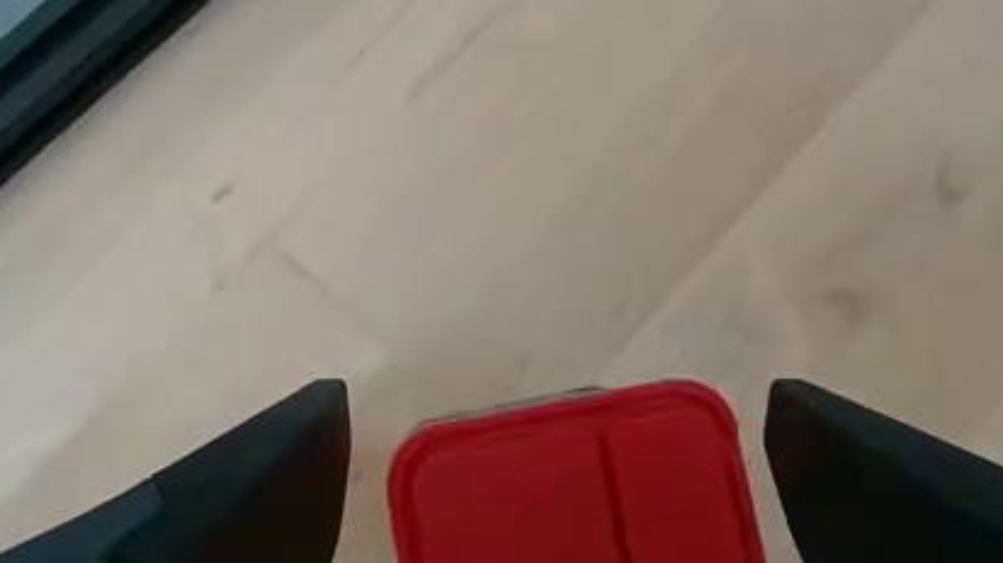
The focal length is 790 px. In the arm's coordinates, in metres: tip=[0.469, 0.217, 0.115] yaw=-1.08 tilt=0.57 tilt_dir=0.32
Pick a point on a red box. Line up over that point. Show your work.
Red box: pixel (569, 501)
Spot straight below the gripper: (522, 433)
Offset right in the image ≈ 0.009 m
Offset up in the image ≈ -0.011 m
Image right, in the arm's axes = (cos(yaw), sin(yaw)) = (cos(-1.08), sin(-1.08)) = (0.471, -0.882)
Image up, in the arm's axes = (-sin(yaw), cos(yaw)) = (0.882, 0.471)
Move = offset right · image right + offset up · image up = 0.009 · (0.471, -0.882) + (-0.011) · (0.882, 0.471) = (-0.005, -0.013) m
Target = tip + move = (0.469, 0.217) + (-0.005, -0.013) = (0.464, 0.204) m
Distance to move = √((-0.005)² + (-0.013)²) = 0.014 m
Lined up before the move (within 0.02 m)? 0.014 < 0.02, so yes
